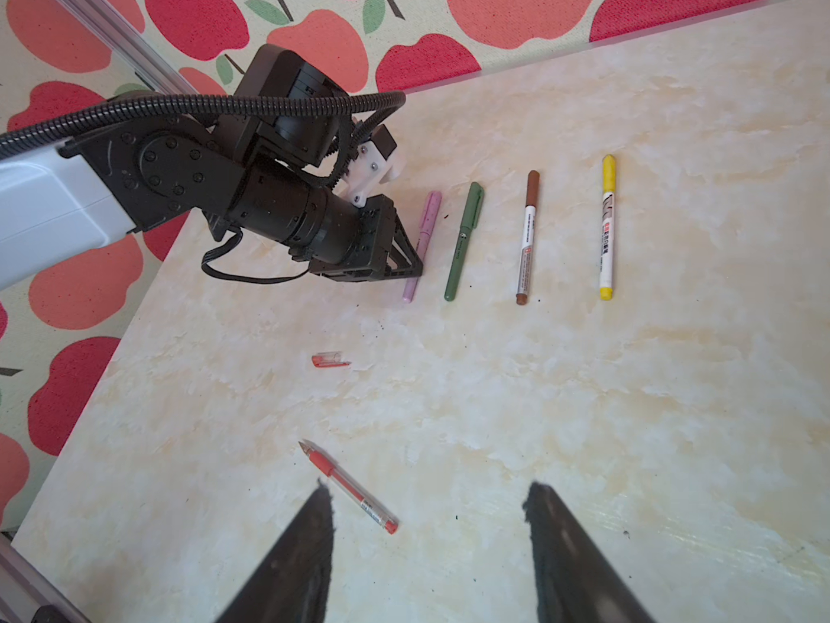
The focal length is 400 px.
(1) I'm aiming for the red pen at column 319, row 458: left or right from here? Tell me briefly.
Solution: Left, judging by the image.
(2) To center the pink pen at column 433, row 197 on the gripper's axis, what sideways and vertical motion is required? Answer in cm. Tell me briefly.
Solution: Move 1.0cm right and 4.5cm down.
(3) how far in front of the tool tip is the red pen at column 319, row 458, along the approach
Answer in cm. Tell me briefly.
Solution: Around 21.5cm to go.
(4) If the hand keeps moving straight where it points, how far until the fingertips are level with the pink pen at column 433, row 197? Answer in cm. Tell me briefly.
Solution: I'd say 40.7cm.
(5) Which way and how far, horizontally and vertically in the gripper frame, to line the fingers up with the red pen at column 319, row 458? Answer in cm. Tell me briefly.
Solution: It's 10.6cm left and 23.7cm down.
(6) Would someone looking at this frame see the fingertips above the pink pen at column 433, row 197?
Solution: No.
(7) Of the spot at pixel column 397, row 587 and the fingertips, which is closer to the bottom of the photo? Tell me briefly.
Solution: The spot at pixel column 397, row 587 is nearer the bottom of the photo than the fingertips.
